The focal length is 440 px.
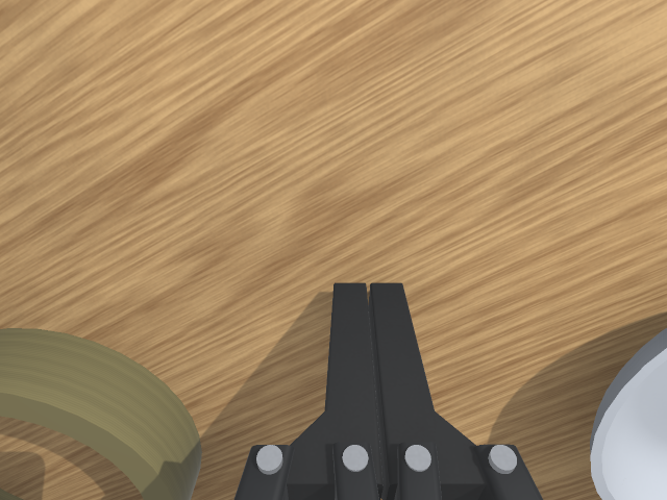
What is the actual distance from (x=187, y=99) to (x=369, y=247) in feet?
0.18

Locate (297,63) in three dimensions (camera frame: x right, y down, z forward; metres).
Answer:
(-0.008, -0.041, 0.096)

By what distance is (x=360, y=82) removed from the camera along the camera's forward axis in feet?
0.32

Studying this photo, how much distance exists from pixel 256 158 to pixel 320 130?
1.7 cm

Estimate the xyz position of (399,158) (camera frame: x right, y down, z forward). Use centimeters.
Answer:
(1.6, -2.2, 10.5)

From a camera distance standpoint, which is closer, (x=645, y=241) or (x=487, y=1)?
(x=487, y=1)

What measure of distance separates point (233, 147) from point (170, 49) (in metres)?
0.02

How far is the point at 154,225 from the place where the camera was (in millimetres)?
113

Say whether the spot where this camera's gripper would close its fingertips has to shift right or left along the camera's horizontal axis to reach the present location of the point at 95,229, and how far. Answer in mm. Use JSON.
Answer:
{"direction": "left", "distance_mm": 70}

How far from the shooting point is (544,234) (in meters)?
0.11

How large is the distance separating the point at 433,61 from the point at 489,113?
17 millimetres

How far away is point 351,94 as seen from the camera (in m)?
0.10

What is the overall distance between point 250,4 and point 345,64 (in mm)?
23

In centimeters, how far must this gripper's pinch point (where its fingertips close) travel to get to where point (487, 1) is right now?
7.5

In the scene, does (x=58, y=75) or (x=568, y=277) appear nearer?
(x=58, y=75)

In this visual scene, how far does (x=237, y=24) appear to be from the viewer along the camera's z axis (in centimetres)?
9.3

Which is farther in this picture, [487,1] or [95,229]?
[95,229]

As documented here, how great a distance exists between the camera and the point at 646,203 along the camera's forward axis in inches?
4.33

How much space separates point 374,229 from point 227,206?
0.123ft

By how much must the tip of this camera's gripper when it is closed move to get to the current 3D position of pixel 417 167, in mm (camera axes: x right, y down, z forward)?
(11, -34, -15)

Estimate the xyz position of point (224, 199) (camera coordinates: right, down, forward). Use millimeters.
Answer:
(-27, -13, 110)

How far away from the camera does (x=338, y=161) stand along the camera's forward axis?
0.11 m

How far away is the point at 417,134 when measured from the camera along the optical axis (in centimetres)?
10.3

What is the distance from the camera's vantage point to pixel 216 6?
9.1 centimetres
